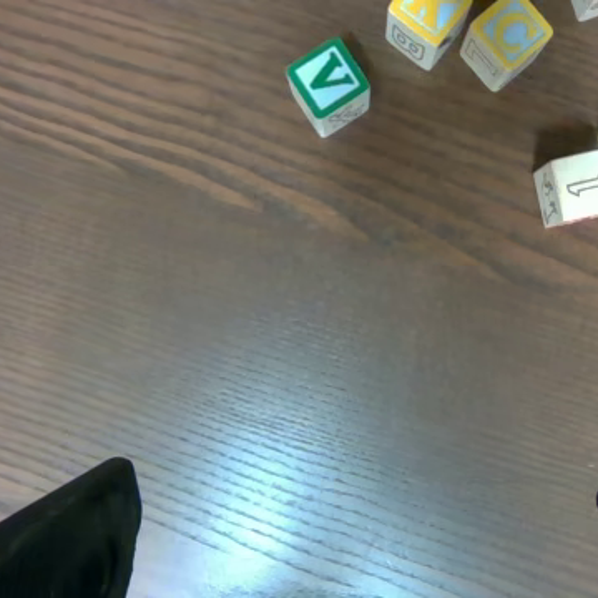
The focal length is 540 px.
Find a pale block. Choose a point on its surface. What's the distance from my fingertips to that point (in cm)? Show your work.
Where the fingertips would meet: at (358, 491), depth ≈ 9.5 cm
Pale block: at (577, 181), depth ≈ 25.5 cm
Ahead = object depth - fingertip depth = 25.5 - 9.5 = 16.0 cm
Right of the fingertips ≈ 10.2 cm
Down from the fingertips ≈ -9.0 cm
Distance = √(ahead² + right² + down²) = √(16.0² + 10.2² + (-9.0)²) = 21.0 cm
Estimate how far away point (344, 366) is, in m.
0.286
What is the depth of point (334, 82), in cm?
25.4
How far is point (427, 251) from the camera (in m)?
0.286
